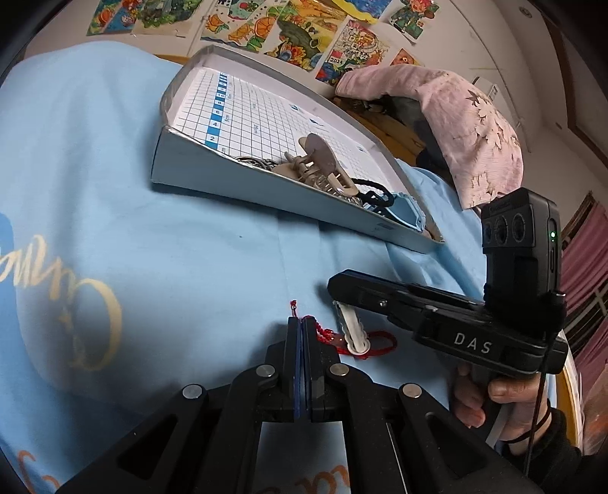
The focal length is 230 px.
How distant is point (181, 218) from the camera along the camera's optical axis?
0.113 m

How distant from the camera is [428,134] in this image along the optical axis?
1.590 feet

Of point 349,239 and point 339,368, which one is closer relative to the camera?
point 339,368

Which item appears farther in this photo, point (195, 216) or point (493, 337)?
point (195, 216)

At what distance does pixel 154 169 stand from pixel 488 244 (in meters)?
0.234

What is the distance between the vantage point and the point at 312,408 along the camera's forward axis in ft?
0.201

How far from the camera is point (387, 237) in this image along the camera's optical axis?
0.718 ft

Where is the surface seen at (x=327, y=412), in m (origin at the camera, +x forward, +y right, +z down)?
(0.061, 0.008, 0.045)

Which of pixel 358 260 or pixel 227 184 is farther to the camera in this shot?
pixel 358 260

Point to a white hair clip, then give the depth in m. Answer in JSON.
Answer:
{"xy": [351, 326], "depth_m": 0.133}

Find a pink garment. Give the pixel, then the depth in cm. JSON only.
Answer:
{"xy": [474, 129], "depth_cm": 37.4}

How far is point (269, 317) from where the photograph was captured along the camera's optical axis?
0.376 ft

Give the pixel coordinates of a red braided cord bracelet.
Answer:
[380,344]

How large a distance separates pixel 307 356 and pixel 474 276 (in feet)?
0.936

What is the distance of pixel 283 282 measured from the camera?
0.435 ft

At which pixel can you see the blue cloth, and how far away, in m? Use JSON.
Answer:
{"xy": [171, 247], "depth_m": 0.102}

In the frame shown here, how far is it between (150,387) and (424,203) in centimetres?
38.3

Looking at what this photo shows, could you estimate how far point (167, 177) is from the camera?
4.16 inches

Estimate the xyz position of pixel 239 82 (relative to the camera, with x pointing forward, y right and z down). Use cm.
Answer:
(22.0, -7.7, -23.0)

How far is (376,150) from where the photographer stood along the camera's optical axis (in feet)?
1.266

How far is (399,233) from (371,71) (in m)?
0.872
